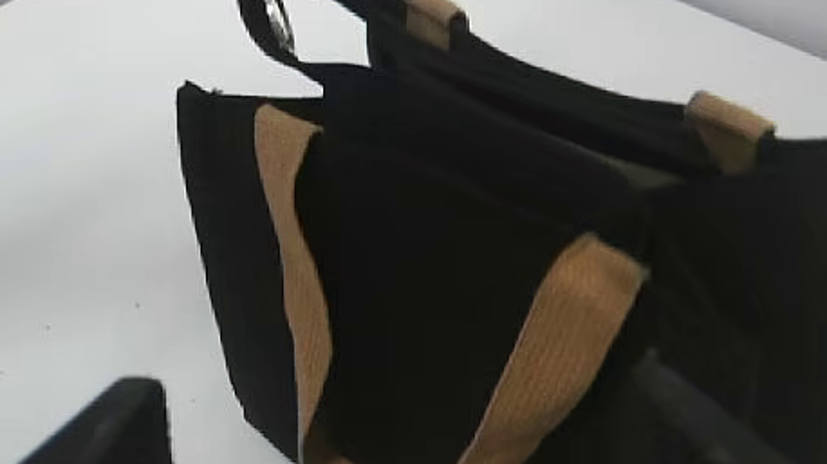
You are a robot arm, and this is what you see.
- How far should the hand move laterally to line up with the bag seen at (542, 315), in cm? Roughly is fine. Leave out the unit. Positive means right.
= 5
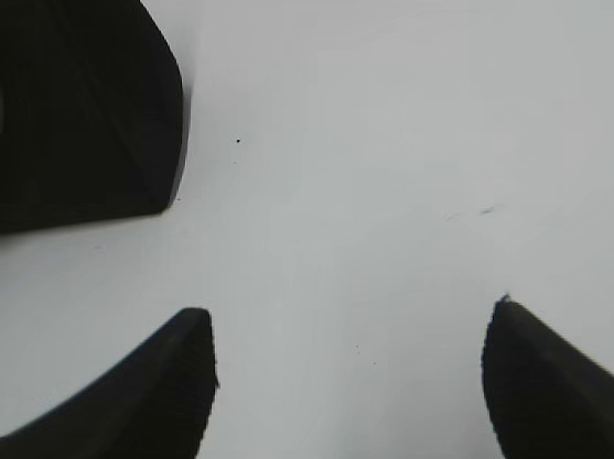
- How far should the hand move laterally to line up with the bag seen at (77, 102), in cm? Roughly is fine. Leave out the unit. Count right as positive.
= -17
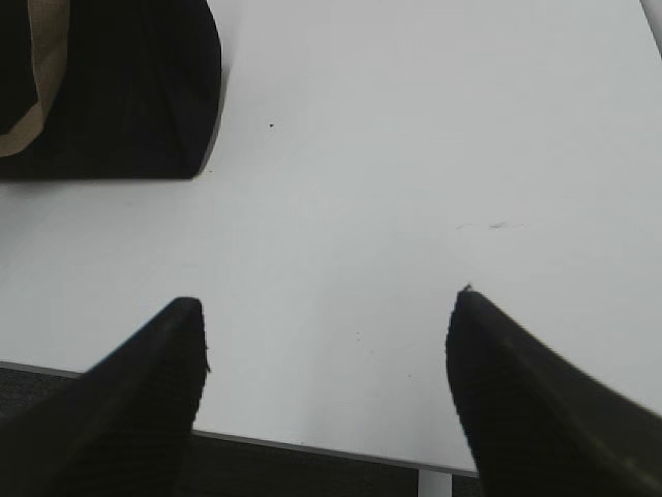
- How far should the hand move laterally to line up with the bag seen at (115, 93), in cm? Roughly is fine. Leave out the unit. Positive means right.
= -15
